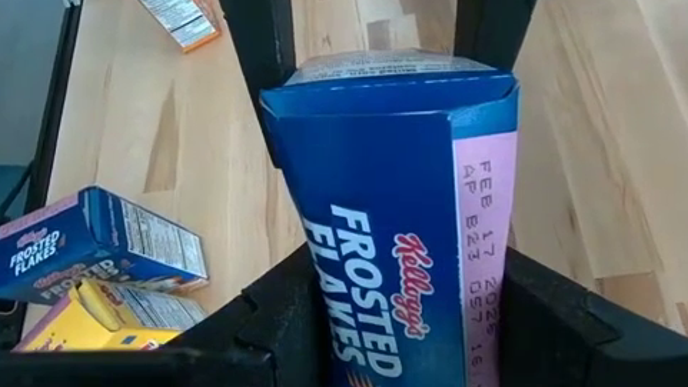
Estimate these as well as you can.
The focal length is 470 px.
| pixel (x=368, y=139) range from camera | 7.2 cm |
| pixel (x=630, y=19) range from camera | 35.6 cm |
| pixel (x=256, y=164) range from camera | 39.7 cm |
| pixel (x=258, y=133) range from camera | 40.7 cm |
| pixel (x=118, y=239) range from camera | 27.5 cm |
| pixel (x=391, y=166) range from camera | 7.2 cm |
